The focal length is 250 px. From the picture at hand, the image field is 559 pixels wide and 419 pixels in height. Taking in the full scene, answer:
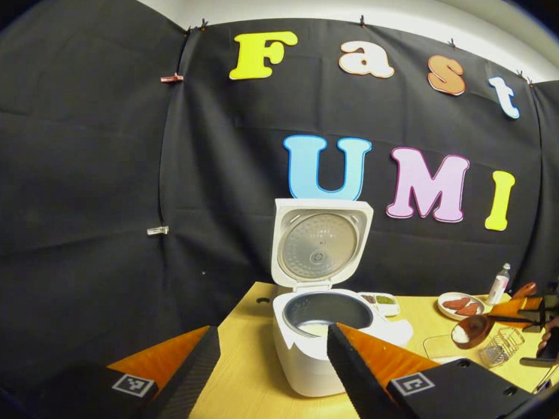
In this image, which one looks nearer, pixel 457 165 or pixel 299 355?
pixel 299 355

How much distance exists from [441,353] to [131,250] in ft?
3.47

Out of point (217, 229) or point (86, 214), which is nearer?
point (86, 214)

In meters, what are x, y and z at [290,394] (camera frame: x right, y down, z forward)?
(0.027, 0.417, 0.344)

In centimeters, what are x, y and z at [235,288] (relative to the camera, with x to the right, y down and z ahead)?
(-19.2, 38.9, 98.1)

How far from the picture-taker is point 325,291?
0.57m

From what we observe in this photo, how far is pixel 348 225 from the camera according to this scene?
1.753 feet

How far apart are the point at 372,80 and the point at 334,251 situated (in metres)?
0.78

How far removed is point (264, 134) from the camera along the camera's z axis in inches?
34.42

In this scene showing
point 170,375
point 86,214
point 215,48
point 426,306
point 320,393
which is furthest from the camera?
point 215,48

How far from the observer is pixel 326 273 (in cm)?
58.4

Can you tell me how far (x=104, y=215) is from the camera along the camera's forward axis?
636 millimetres

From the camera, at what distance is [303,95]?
0.84 meters

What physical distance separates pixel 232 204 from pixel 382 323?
0.70m

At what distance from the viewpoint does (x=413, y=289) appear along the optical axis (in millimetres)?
822

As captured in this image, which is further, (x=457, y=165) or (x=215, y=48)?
(x=215, y=48)

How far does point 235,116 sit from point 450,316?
1158 millimetres

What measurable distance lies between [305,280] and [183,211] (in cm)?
61.0

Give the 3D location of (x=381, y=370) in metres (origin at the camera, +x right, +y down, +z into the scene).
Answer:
(0.048, 0.081, 0.078)

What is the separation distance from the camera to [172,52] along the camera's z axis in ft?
2.67

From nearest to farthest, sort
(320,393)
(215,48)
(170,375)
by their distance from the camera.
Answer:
1. (170,375)
2. (320,393)
3. (215,48)

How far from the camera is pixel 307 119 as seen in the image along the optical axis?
853 mm

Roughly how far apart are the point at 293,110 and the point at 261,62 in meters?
0.30
